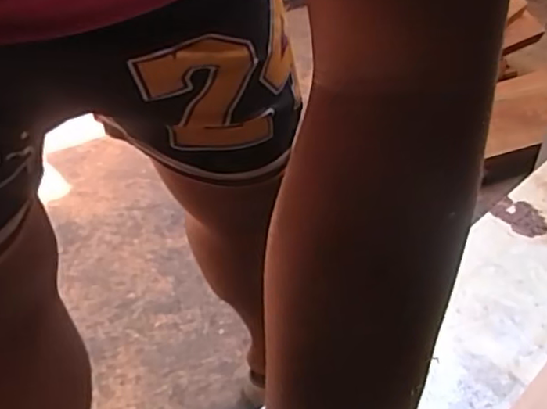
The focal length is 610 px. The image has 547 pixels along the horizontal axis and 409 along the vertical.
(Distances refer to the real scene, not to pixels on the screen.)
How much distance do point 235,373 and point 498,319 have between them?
677mm

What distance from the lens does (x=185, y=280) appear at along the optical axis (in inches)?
49.66

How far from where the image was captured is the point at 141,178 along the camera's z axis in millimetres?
1527

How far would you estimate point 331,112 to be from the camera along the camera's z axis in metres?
0.27

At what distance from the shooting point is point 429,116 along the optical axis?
0.24 m

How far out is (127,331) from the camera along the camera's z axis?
1.16 meters

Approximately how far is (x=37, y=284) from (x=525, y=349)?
0.45 meters

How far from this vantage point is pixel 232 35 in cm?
52.4

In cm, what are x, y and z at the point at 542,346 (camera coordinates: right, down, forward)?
(21.8, 11.6, 46.0)

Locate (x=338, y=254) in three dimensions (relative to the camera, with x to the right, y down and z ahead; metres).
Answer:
(0.029, 0.022, 0.262)

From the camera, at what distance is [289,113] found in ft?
2.07

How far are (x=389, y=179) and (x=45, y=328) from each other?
0.50 metres

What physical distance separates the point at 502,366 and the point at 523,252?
147 mm

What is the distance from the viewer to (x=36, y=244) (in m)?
0.62

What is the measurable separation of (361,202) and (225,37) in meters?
0.30

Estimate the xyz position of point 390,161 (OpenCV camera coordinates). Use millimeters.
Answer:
(50, -18, 252)

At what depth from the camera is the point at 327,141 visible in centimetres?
27.1
